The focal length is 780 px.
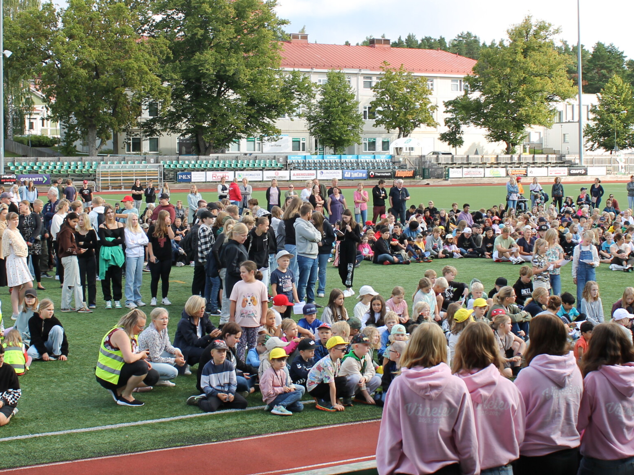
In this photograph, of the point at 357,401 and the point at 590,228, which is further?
the point at 590,228

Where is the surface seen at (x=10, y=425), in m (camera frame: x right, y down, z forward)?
(-3.13, 1.92, 7.95)

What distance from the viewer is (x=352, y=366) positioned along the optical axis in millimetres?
8941

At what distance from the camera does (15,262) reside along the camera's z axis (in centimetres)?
1148

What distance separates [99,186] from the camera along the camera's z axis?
39464 millimetres

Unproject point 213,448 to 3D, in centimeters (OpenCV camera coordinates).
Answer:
(-98, 200, 744)

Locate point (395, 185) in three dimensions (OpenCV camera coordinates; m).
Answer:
(2.30, -1.53, 23.00)

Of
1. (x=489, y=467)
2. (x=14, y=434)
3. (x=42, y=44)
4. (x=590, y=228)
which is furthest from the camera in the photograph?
(x=42, y=44)

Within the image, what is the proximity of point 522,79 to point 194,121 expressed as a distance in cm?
2649

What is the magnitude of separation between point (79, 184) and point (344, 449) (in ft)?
110

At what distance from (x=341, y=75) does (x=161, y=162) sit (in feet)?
71.3

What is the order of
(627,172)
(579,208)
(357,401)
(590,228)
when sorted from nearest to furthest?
(357,401)
(590,228)
(579,208)
(627,172)

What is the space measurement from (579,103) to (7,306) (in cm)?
4727

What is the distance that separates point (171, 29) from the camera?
5361 centimetres

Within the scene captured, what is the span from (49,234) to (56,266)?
0.63m

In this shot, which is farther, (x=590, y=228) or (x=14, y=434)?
(x=590, y=228)

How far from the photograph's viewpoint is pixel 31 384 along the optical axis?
30.6 feet

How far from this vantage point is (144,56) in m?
48.8

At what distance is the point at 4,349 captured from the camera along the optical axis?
365 inches

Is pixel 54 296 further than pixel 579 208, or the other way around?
pixel 579 208

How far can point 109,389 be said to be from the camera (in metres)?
8.80

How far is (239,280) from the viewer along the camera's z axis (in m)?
10.8

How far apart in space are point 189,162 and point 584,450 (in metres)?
45.4
